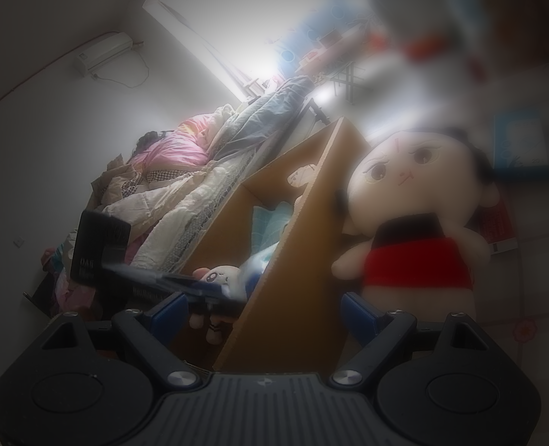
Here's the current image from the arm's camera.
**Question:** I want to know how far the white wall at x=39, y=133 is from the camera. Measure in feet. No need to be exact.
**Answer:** roughly 7 feet

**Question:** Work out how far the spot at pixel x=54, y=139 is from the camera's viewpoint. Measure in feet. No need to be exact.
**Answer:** roughly 7 feet

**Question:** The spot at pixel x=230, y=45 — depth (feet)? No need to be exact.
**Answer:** roughly 10 feet

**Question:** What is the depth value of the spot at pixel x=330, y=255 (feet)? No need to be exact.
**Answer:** roughly 1 foot

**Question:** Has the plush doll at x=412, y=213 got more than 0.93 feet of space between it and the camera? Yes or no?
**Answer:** no

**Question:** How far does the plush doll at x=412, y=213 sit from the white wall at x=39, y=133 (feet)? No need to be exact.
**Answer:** roughly 10 feet

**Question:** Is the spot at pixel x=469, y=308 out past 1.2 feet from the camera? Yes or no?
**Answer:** no

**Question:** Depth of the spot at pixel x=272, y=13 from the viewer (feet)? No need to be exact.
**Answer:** roughly 10 feet

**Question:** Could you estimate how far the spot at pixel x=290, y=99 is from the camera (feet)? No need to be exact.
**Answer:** roughly 4 feet

